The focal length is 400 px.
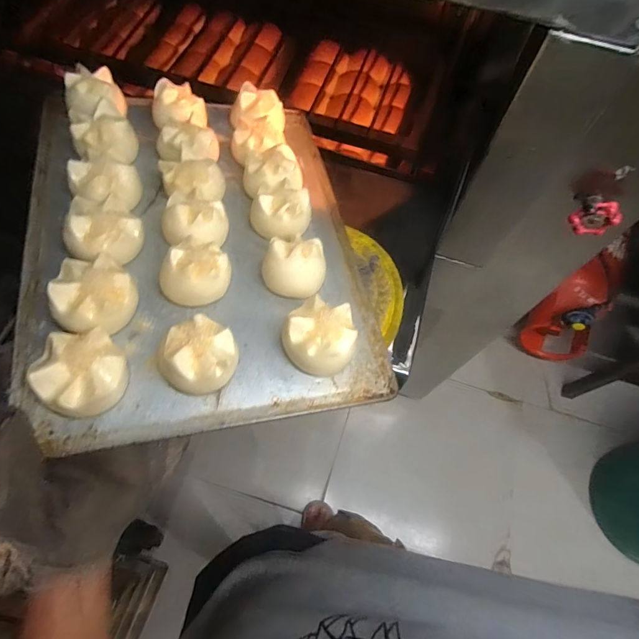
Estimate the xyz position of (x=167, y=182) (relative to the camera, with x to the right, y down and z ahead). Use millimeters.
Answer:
(-161, -144, 430)

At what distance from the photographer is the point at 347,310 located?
1.231ft

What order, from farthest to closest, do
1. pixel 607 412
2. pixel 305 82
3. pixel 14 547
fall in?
pixel 607 412, pixel 305 82, pixel 14 547

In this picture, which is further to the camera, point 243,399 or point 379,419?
point 379,419

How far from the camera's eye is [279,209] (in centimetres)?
42.5

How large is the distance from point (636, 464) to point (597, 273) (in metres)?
0.628

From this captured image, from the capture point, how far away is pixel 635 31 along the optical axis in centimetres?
32.6

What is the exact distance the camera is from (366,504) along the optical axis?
50.06 inches

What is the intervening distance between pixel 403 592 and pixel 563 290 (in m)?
1.345

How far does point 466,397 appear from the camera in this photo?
4.945 ft

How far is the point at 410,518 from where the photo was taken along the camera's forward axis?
4.102ft

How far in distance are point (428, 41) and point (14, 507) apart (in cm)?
108.1

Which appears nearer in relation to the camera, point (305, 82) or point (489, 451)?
point (305, 82)

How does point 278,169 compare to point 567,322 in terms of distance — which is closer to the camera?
point 278,169

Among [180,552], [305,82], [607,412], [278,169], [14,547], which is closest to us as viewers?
[14,547]

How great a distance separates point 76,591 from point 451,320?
685 mm

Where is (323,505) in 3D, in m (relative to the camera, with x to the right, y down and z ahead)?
(0.012, 0.599, 1.267)

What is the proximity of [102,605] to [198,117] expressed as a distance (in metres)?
0.511

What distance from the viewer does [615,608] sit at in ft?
0.687

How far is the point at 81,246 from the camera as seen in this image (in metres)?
0.367

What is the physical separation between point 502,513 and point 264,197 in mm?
1362

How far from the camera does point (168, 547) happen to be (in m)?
1.185

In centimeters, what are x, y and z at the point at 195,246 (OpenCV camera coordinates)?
(-11.6, -6.8, 37.8)
